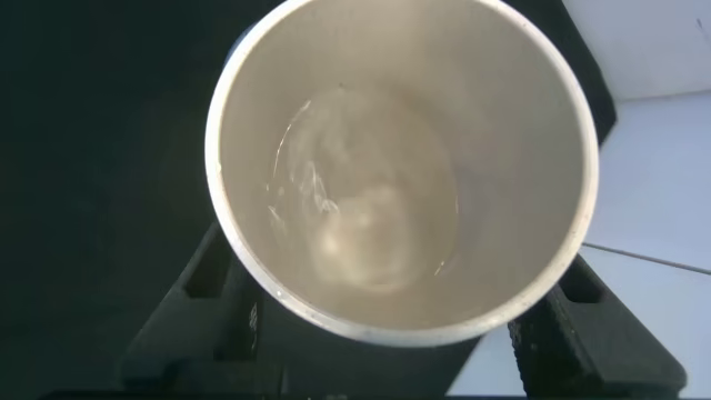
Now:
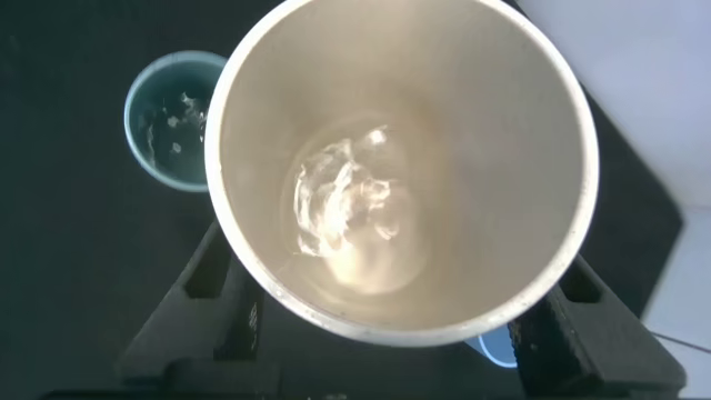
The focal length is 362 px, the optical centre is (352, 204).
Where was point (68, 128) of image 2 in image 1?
out of view
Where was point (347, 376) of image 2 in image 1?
[94, 223]
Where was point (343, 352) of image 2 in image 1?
[87, 186]
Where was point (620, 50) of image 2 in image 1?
out of view
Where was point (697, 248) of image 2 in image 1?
[626, 141]
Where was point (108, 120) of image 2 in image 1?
out of view
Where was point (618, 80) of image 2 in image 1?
out of view
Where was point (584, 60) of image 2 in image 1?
out of view
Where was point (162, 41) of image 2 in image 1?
out of view
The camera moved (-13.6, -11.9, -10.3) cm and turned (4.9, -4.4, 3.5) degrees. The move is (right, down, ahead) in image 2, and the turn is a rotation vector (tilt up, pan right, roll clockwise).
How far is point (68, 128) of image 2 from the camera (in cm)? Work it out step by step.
Match in image 1: out of view, so can't triangulate
Estimated depth ≈ 25.0 cm
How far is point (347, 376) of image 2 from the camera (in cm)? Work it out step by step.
Match in image 1: (94, 223)
Lens distortion: small
Without the rotation = (94, 223) rotated by (-4.9, 4.4, -3.5) degrees = (134, 267)
Parallax in x = 134 - 347 = -213 px
Pixels from centre = 134 - 352 = -218 px
Depth = (focal length * move right - pixels from centre * move ahead) / parallax = (362 * (-13.6) - (-218) * (-10.3)) / (-213) = (-4923.2 - 2245.4) / (-213) = -7168.6 / (-213) = 33.7 cm
